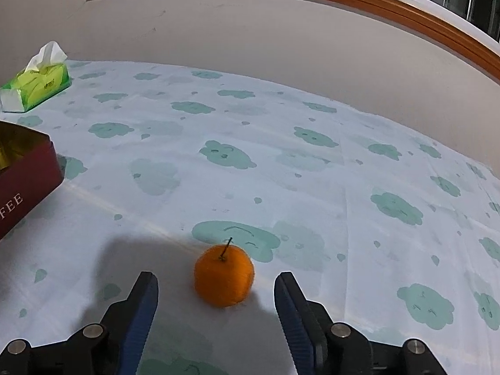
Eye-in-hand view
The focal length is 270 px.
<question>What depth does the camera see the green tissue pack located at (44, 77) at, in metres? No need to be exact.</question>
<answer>0.41 m</answer>
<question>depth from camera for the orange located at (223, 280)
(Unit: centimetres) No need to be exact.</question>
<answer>16 cm</answer>
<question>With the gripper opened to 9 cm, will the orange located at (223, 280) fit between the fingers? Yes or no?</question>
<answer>yes</answer>
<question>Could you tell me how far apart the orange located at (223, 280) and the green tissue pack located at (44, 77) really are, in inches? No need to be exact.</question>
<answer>20 in</answer>
